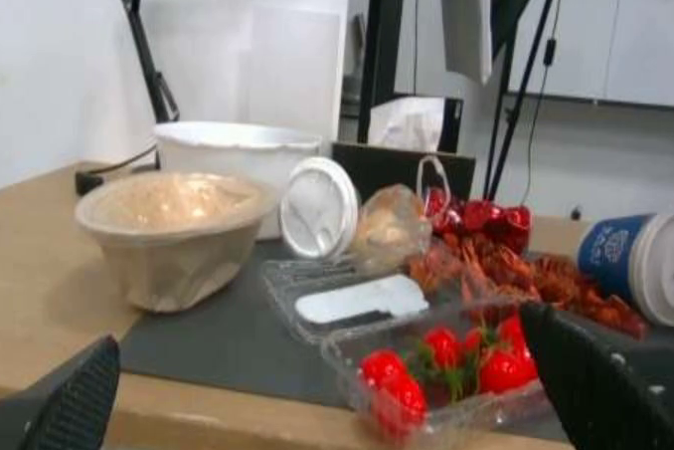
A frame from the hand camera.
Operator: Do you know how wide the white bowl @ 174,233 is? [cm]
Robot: 11.7
